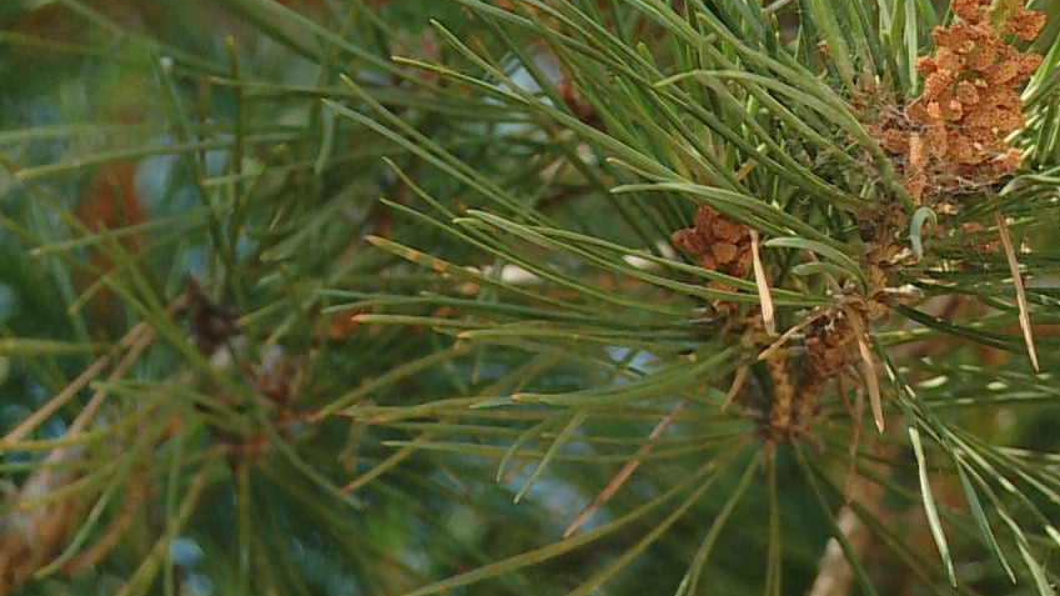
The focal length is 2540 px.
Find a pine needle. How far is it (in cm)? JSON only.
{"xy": [1019, 291], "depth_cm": 31.1}
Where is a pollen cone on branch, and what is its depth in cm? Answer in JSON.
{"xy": [968, 96], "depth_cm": 31.8}
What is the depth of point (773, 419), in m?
0.376
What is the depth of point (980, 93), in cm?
31.9
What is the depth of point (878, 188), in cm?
32.8
